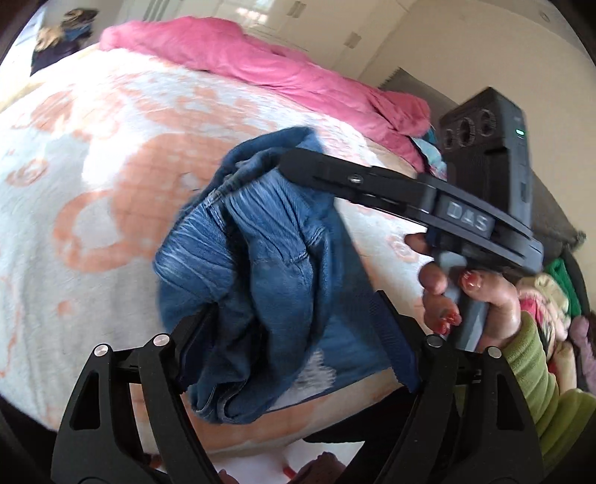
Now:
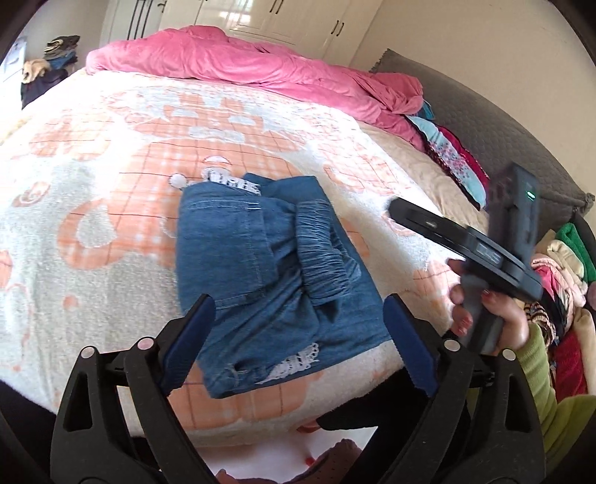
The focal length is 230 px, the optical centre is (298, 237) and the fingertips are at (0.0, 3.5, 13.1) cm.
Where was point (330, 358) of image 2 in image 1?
[341, 384]
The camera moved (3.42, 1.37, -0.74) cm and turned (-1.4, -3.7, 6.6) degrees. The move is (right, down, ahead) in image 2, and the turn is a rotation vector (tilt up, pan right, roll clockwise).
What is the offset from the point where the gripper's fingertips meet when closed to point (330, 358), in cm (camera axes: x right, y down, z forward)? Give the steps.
Same point in image 1: (341, 384)
Lens distortion: too large to triangulate
Estimated depth ≈ 17.4 cm
Right of the camera ≈ 2.8 cm
Down from the camera ≈ 10.3 cm
From the fingertips = (right, down, depth) - fingertips = (2.8, 10.3, 17.4) - (0.0, 3.5, 13.1) = (2.8, 6.8, 4.3) cm
Between the fingers? no
